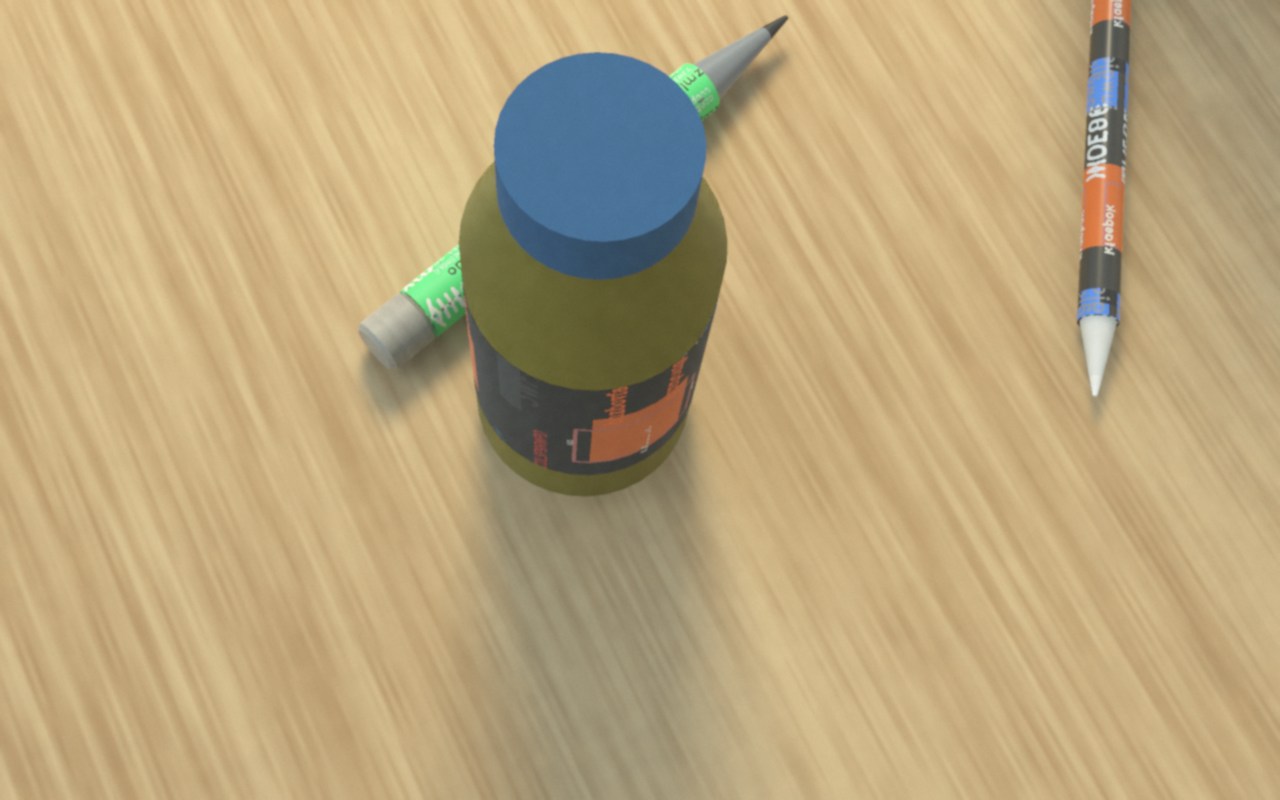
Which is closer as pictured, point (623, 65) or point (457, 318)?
point (623, 65)

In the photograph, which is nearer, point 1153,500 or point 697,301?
point 697,301

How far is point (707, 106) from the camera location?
0.336 meters

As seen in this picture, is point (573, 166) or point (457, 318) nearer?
point (573, 166)

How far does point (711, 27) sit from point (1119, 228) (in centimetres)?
9.9

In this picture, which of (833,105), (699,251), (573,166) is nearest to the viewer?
(573,166)

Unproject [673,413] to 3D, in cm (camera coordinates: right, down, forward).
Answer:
(0.6, 0.2, 28.8)

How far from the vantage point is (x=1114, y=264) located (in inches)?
12.97

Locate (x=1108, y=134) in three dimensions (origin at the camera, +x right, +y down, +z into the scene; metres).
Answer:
(0.100, -0.057, 0.339)

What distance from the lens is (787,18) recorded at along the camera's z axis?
347mm

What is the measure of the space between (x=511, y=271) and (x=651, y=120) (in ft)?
0.105

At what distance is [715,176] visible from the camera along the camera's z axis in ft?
1.116

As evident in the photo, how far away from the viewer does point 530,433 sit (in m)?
0.285

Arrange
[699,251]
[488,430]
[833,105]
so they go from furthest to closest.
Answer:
[833,105] > [488,430] > [699,251]

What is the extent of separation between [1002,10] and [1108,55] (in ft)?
0.088

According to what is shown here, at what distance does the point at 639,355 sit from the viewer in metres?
0.246

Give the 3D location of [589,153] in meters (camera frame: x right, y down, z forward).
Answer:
(-0.007, -0.035, 0.223)

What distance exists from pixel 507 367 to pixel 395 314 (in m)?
0.061

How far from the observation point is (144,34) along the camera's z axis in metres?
0.344

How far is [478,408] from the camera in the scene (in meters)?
0.314

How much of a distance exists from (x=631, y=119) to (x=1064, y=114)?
0.521 feet

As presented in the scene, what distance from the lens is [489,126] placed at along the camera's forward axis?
1.119 ft

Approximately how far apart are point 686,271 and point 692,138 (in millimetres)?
24
